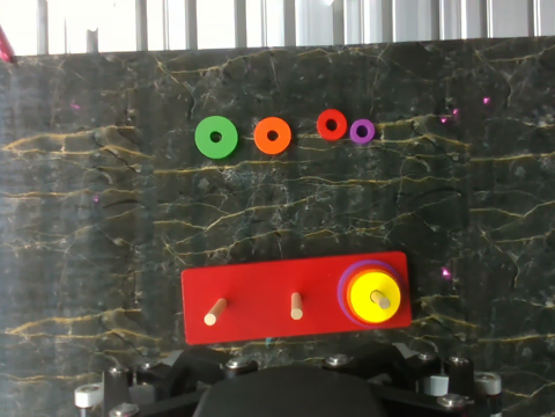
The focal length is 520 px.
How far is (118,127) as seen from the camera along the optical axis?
42.5 cm

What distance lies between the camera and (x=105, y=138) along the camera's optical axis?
1.397 ft

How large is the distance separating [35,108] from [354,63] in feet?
0.848

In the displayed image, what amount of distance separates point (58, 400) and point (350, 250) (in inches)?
10.35

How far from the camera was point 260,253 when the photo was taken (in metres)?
0.425

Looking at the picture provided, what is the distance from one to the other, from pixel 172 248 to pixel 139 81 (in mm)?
137

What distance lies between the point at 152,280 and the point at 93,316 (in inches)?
2.15

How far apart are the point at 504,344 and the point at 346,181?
0.185 meters

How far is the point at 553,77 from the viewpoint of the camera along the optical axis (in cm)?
41.8

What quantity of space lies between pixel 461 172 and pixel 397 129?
63 millimetres

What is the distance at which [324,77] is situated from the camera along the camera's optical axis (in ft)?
1.385

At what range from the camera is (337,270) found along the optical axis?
1.360 feet

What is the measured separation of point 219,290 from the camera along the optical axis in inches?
16.35

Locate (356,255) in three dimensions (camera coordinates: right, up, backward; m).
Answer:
(0.064, -0.038, -0.417)

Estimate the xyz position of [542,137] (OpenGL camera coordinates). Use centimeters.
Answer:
(21.6, 5.8, -41.9)

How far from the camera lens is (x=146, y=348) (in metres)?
0.427

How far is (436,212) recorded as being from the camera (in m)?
0.421

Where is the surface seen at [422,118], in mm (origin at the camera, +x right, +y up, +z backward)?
(118, 73, -421)
